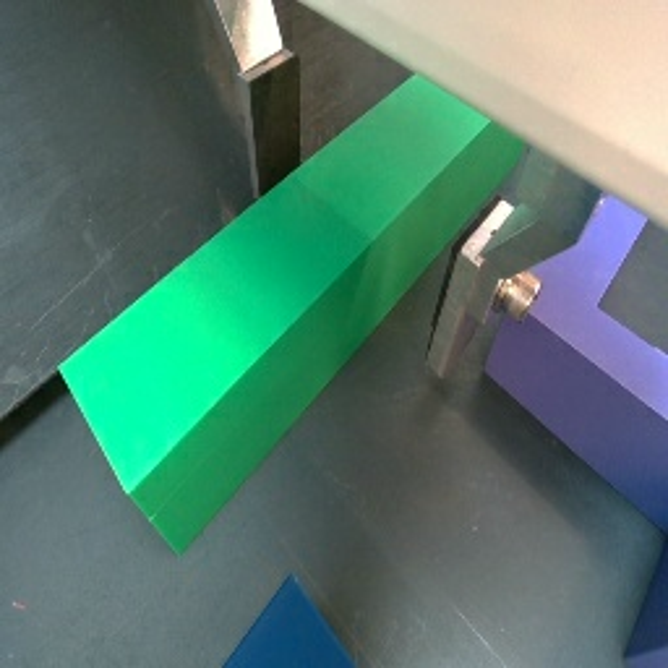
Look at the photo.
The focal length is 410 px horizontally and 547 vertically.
Given 10 cm, is pixel 223,48 nearer the camera than that? (yes/no) no
What depth would a depth sensor at the camera report for pixel 452,598? around 11.1 cm
How much farther from the viewer is pixel 285,90 than pixel 517,549? around 4.6 cm
What's the camera depth reading for pixel 314,577? around 11.4 cm
From where this photo was taken, how far away is pixel 257,577? around 11.4 cm
How far into the scene is pixel 147,551, counting from the camera? around 11.8 cm
